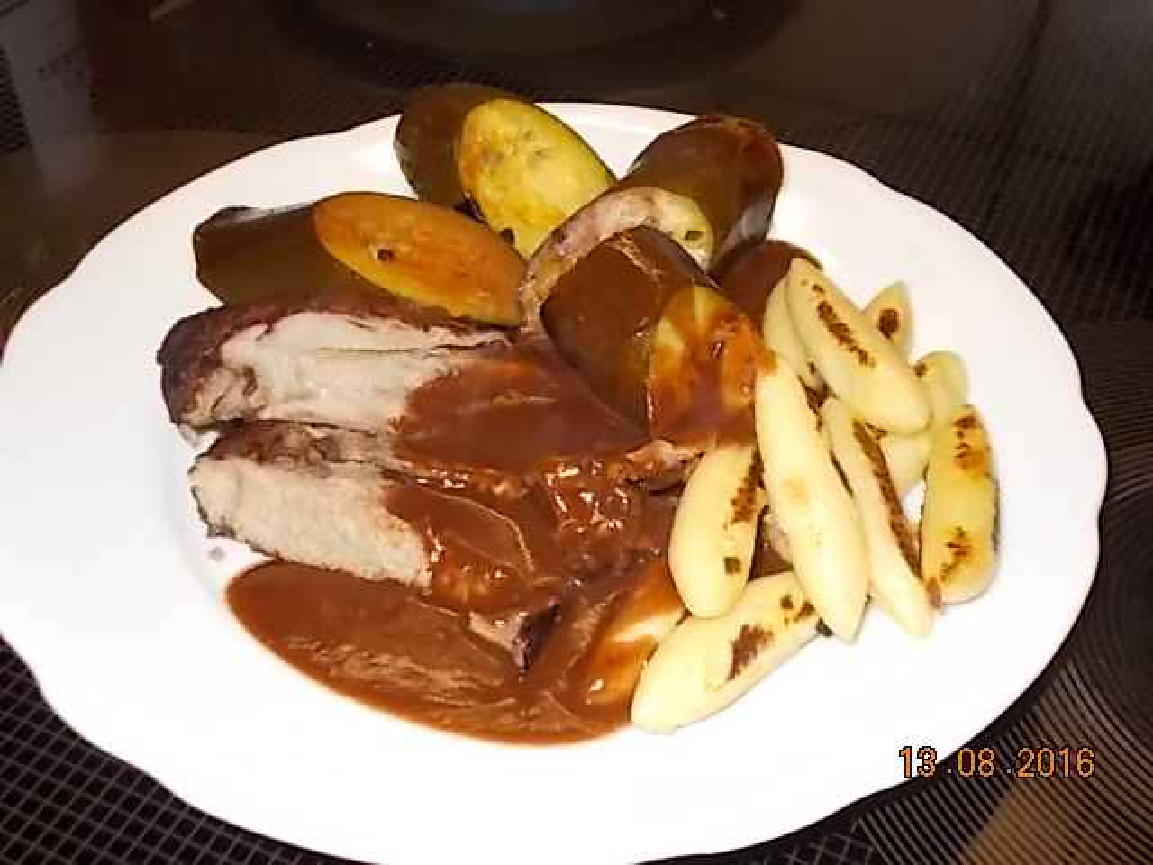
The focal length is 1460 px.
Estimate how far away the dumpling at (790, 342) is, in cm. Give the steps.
Edge pixels: (780, 279), (820, 391)
True span ≈ 3.0 cm
Apparent span = √((820 - 780)² + (391 - 279)²) = 119 px
Distance = focal length × true span / apparent span = 1460 × 3.0 / 119 = 36.8 cm
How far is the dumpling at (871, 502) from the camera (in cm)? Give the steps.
Edge pixels: (845, 404), (910, 634)
True span ≈ 5.2 cm
Apparent span = √((910 - 845)² + (634 - 404)²) = 239 px
Distance = focal length × true span / apparent span = 1460 × 5.2 / 239 = 31.8 cm
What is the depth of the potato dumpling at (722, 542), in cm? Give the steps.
Edge pixels: (733, 445), (697, 617)
True span ≈ 3.8 cm
Apparent span = √((733 - 697)² + (617 - 445)²) = 176 px
Distance = focal length × true span / apparent span = 1460 × 3.8 / 176 = 31.5 cm
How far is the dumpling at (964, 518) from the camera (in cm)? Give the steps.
Edge pixels: (961, 407), (961, 603)
True span ≈ 4.3 cm
Apparent span = 603 - 407 = 196 px
Distance = focal length × true span / apparent span = 1460 × 4.3 / 196 = 32.0 cm
